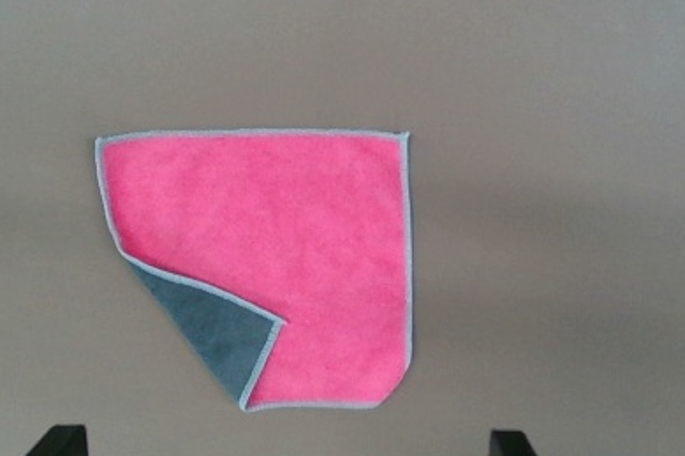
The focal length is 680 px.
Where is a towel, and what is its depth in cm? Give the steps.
Location: (284, 238)
Edge pixels: (135, 272), (412, 266)
Size in pixels = sqrt((412 - 135)**2 + (272 - 266)**2) = 277 px
True size ~ 22.2 cm
Depth = focal length * true size / size in pixels = 680 * 22.2 / 277 = 54.5 cm
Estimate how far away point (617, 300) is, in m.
0.559
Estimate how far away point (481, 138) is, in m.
0.526
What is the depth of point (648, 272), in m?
0.554
